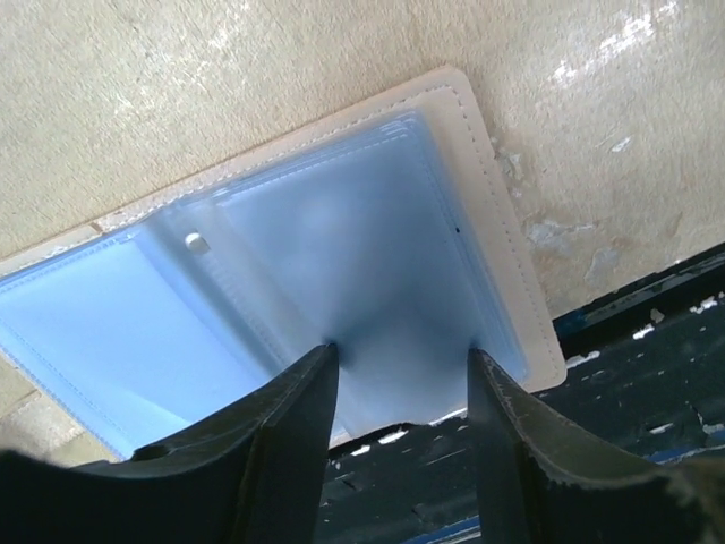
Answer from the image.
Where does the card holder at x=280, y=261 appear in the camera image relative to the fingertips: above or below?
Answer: In the camera image, the card holder at x=280, y=261 is above the fingertips.
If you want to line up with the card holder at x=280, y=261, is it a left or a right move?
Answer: For the card holder at x=280, y=261, it's left.
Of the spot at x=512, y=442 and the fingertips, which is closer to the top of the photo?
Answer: The fingertips are nearer the top of the photo than the spot at x=512, y=442.
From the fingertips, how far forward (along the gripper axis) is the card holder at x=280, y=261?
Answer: Something like 1.0 cm.
